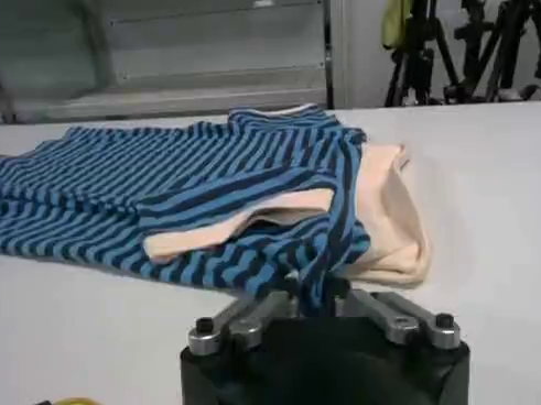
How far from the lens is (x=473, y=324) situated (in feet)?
0.599

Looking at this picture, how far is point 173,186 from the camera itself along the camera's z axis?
39.2 cm

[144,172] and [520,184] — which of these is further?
[144,172]

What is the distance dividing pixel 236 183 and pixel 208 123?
25.3cm

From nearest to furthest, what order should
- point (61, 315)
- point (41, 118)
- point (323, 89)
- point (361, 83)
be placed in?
point (61, 315)
point (323, 89)
point (41, 118)
point (361, 83)

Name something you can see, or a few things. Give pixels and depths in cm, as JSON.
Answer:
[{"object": "cream cuff", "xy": [239, 227], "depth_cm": 28.3}]

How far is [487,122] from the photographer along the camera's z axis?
45.3 cm

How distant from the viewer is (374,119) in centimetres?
52.4

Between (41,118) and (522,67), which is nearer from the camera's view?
(522,67)

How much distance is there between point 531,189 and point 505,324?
0.559 feet

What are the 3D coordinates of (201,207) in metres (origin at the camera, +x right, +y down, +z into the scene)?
(-0.059, 0.004, 0.323)

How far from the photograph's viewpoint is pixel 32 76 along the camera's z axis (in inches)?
47.61

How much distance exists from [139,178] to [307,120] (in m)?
0.253

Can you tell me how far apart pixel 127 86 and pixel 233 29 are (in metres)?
0.447

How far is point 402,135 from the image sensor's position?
0.448 meters

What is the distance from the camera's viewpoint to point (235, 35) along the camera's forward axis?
1336 mm

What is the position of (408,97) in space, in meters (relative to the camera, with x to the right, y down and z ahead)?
(0.397, -0.303, 1.023)

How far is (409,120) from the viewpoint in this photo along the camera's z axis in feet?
1.637
